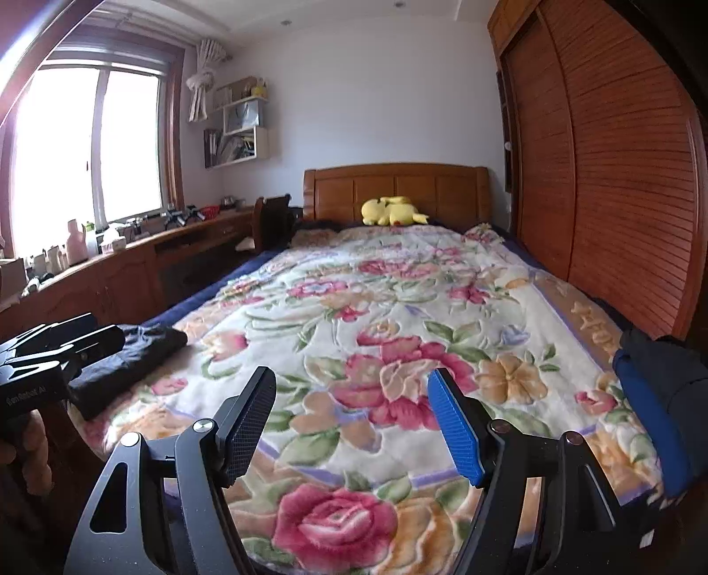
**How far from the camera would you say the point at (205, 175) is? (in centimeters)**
186.9cm, roughly.

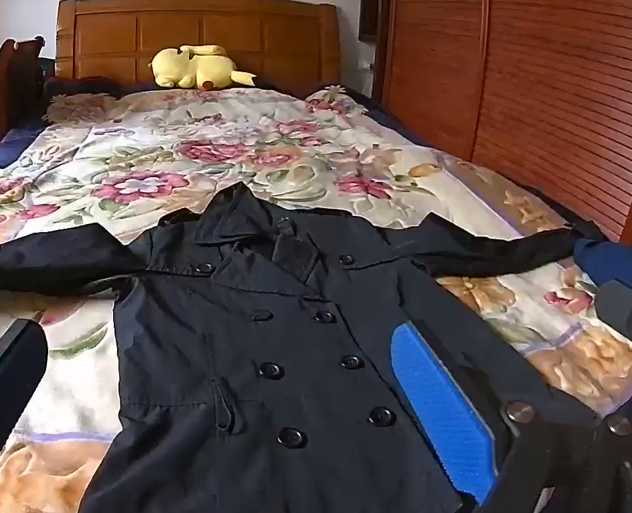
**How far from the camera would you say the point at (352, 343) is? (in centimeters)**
47.1cm, roughly.

